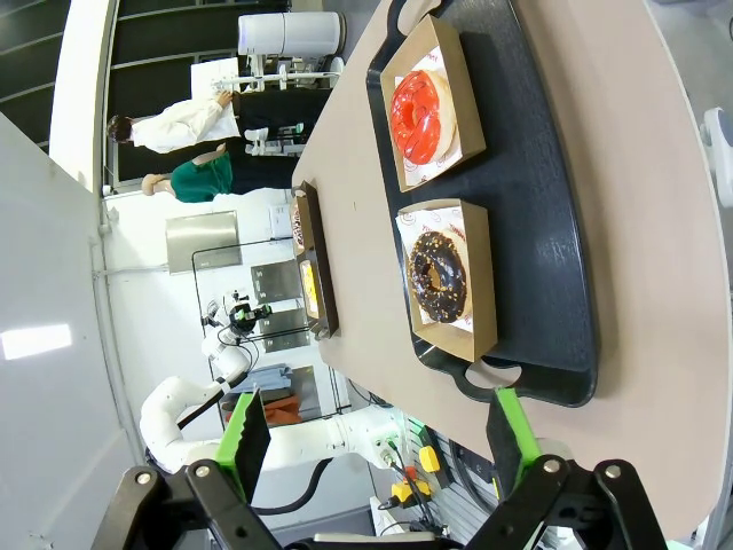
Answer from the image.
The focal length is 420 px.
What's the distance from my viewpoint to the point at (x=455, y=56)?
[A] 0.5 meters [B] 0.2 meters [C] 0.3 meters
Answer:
C
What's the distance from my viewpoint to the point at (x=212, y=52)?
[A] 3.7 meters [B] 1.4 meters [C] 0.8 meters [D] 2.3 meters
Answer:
A
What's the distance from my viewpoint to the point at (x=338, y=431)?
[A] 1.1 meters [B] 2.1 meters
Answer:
A
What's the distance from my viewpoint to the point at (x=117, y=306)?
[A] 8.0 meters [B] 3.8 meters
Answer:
B
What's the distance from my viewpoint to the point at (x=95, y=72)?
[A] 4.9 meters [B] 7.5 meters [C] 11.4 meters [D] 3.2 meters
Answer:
D
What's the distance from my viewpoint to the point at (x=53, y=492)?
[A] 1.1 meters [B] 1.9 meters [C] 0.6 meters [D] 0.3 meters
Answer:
B
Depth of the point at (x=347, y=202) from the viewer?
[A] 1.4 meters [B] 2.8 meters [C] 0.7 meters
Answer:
C
